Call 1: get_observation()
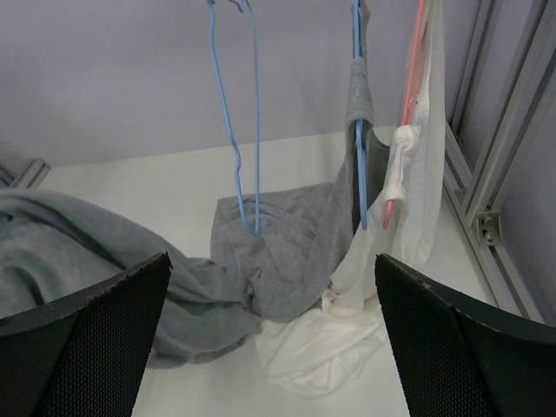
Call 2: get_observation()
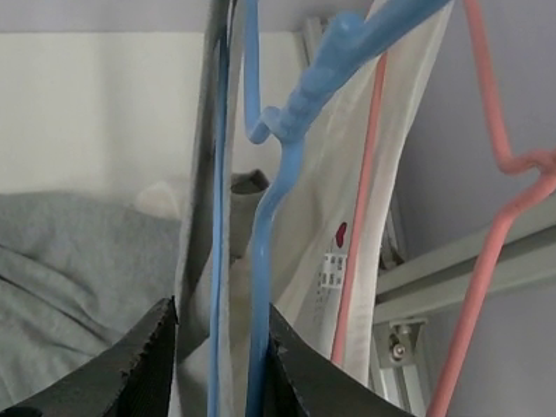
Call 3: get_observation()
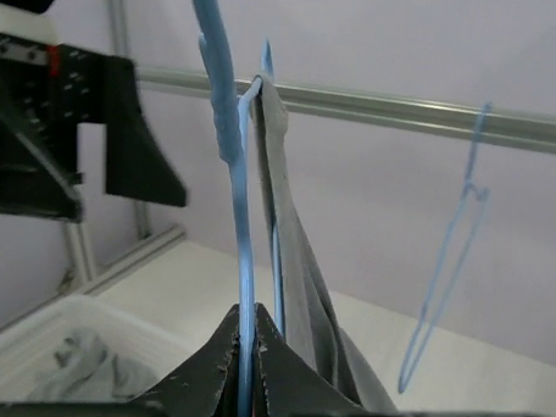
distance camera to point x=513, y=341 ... 35.5 inches.
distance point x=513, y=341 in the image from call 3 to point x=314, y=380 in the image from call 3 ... 37.5 inches.
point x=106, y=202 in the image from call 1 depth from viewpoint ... 32.0 inches.
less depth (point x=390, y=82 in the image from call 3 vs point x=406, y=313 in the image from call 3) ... Point x=390, y=82 in the image from call 3.
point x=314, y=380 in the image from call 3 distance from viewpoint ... 3.4 inches.
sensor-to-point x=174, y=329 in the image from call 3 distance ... 36.5 inches.
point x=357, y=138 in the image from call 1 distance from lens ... 10.1 inches.
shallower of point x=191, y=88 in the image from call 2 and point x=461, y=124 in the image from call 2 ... Point x=461, y=124 in the image from call 2.
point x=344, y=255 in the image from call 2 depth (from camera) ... 10.0 inches.
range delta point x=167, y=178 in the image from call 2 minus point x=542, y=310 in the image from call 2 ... 7.0 inches.
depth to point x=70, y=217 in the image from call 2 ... 19.8 inches.
